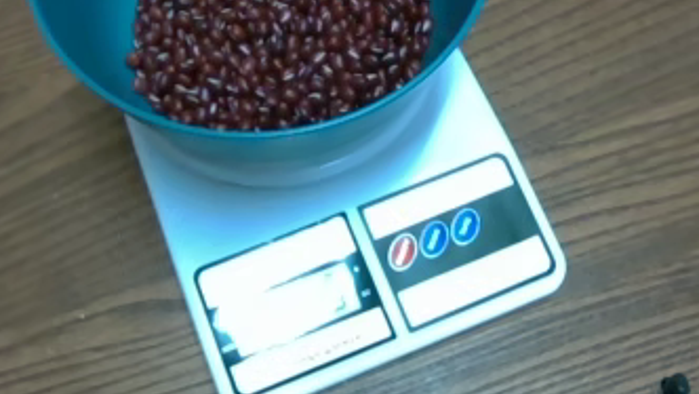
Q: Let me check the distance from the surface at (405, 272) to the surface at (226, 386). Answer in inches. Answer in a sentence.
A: Measured in 3D, the distance from the surface at (405, 272) to the surface at (226, 386) is 3.3in.
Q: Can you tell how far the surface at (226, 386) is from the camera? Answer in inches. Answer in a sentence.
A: The camera is separated from the surface at (226, 386) by 10.6in.
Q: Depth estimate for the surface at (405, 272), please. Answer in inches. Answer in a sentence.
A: In this image, the depth of the surface at (405, 272) is roughly 11.2in.
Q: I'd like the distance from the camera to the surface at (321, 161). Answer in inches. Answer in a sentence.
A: The z-distance from the camera to the surface at (321, 161) is 10.6in.
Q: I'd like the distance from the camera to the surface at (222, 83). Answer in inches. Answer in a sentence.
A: The image puts the surface at (222, 83) at a depth of 10.5in.
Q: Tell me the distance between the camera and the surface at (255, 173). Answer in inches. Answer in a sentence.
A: The distance from the camera to the surface at (255, 173) is 10.6in.
